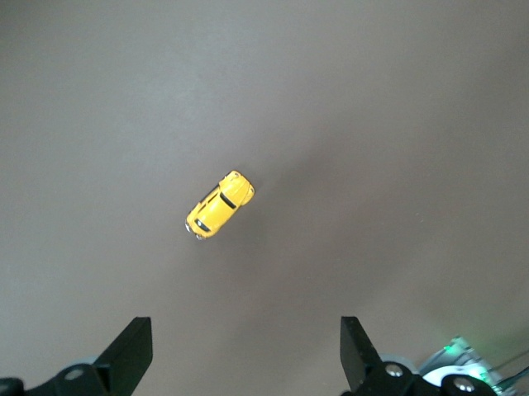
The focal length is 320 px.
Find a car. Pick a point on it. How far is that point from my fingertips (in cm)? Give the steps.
Where the fingertips would meet: pixel (246, 322), depth ≈ 16.4 cm
Car: pixel (219, 215), depth ≈ 44.3 cm
Forward = object depth − fingertip depth = 44.3 − 16.4 = 27.9 cm
Right of the fingertips ≈ -5.5 cm
Down from the fingertips ≈ -4.3 cm
Total distance = √(forward² + right² + down²) = √(27.9² + (-5.5)² + (-4.3)²) = 28.8 cm
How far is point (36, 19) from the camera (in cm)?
38.7
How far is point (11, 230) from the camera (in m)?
0.44
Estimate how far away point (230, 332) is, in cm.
52.2
